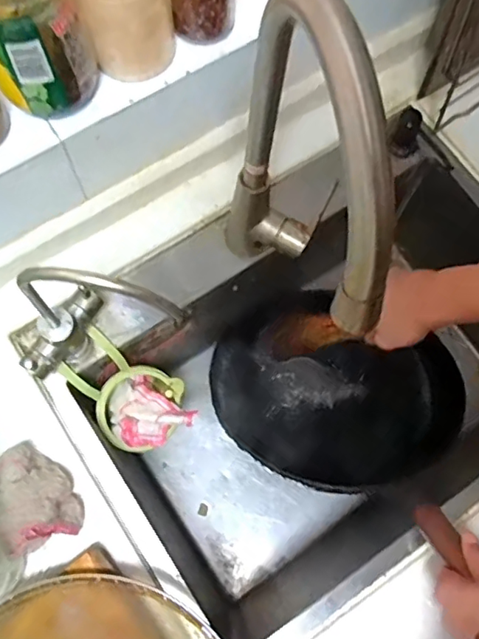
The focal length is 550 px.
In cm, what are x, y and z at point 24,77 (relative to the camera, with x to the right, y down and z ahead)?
(-17.9, -20.1, 46.6)

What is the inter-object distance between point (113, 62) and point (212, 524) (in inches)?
23.63

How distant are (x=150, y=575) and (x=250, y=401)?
0.855 ft

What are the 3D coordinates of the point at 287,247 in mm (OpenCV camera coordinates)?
(53, -79, 618)

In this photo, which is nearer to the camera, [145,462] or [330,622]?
[330,622]

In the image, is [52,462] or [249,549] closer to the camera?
[52,462]

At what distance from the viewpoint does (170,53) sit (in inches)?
21.80

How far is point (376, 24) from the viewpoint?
73.5 cm

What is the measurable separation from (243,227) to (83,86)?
0.742ft

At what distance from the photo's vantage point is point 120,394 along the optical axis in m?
0.687

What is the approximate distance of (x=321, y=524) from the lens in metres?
0.785

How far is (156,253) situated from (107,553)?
1.130 feet

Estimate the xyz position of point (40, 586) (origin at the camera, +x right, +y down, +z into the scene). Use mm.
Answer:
(-191, 257, 520)

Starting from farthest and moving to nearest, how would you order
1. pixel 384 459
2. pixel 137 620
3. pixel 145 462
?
pixel 145 462 → pixel 384 459 → pixel 137 620

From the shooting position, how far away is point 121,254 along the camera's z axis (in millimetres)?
662

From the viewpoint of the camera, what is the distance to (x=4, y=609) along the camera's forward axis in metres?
0.513

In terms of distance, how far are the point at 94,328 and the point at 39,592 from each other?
277mm

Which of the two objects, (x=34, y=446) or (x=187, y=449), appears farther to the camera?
(x=187, y=449)

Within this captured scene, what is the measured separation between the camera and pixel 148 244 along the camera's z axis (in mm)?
671

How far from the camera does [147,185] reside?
0.645 meters

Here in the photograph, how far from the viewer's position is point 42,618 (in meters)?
0.524

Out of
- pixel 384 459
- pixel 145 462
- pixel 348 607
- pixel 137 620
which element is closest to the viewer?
pixel 137 620

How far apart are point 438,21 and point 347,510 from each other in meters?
0.673
